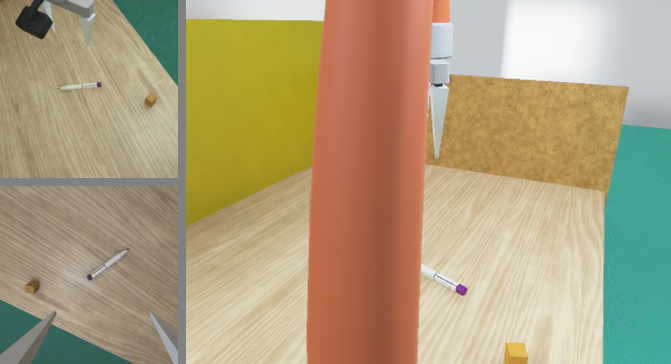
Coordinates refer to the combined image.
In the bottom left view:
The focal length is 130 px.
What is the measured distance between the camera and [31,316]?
1237 mm

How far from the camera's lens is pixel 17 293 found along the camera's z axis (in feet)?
1.427

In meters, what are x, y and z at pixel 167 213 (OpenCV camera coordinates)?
(0.206, -0.160, 0.319)

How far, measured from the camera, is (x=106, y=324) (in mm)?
450

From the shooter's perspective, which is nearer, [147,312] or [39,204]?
[39,204]

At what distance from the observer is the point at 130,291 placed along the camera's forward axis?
0.400m

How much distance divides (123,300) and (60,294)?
0.206 meters

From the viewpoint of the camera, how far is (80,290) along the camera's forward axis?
0.413 m

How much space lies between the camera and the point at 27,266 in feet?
1.314

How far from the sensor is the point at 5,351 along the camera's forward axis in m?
0.086

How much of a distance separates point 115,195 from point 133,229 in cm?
9.4

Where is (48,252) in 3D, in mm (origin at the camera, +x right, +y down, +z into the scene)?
(-114, -64, 381)

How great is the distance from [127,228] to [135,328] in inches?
13.51

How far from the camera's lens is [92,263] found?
381 millimetres

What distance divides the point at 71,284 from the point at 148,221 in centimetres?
28.6
